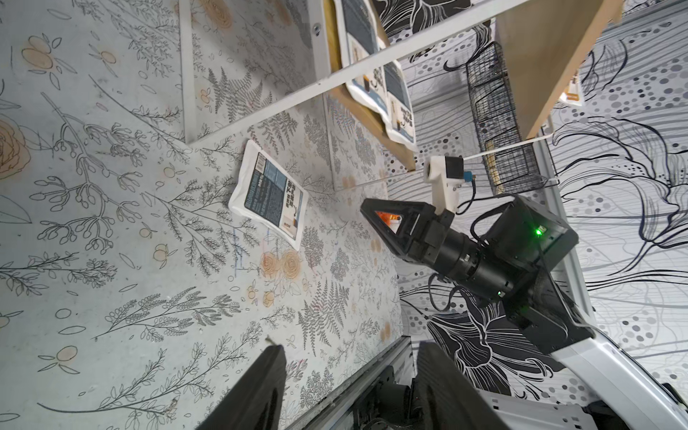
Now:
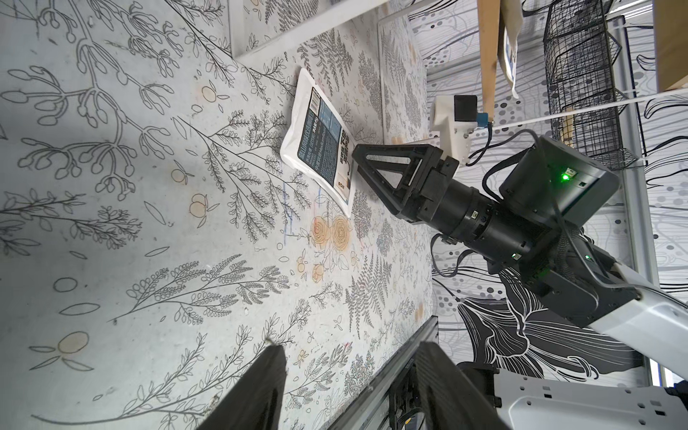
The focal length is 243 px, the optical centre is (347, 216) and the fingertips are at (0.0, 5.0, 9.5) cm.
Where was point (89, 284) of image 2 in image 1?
[79, 313]
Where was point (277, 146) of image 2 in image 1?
[226, 201]
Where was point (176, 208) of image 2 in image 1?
[143, 256]
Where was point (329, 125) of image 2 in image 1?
[274, 179]
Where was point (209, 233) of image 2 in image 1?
[169, 272]
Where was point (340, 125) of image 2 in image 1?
[285, 177]
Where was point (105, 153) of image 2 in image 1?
[92, 223]
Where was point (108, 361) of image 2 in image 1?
[90, 367]
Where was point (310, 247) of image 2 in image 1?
[260, 278]
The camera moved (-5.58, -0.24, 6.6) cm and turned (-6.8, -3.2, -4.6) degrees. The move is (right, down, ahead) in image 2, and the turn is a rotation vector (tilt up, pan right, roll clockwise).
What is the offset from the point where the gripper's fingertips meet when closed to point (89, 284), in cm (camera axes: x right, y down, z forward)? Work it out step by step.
Same point in image 1: (79, 313)
Lens distortion: small, but non-square pixels can throw off triangulation
Estimated depth ≈ 10.5 cm
Right of the camera = (x - centre x) * depth / focal length = (89 - 347) * 10.5 / 243 = -11.1 cm
Down from the camera = (y - centre y) * depth / focal length = (284 - 216) * 10.5 / 243 = 2.9 cm
From the fingertips = (right, down, depth) - fingertips = (-11.1, 2.9, 10.5) - (0.0, 5.0, 9.5) = (-11.1, -2.1, 1.0) cm
Between the fingers? no
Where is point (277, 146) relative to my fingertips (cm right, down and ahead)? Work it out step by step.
Same point in image 1: (226, 201)
Lens distortion: small
With the camera's turn undone = (226, 201) rotated by (6.8, 3.2, 4.6) degrees = (243, 163)
Parallax in x = 243 - 277 = -34 px
Pixels from centre = 243 - 347 = -104 px
Depth = (focal length * move right - pixels from centre * move ahead) / parallax = (243 * (-5.58) - (-104) * 6.6) / (-34) = (-1355.94 - (-686.4)) / (-34) = -669.54 / (-34) = 19.7 cm
Right of the camera ≈ -5.8 cm
Down from the camera ≈ -5.3 cm
From the fingertips = (right, down, depth) - fingertips = (-5.8, -5.3, 19.7) - (0.0, 5.0, 9.5) = (-5.8, -10.3, 10.2) cm
Between the fingers? no
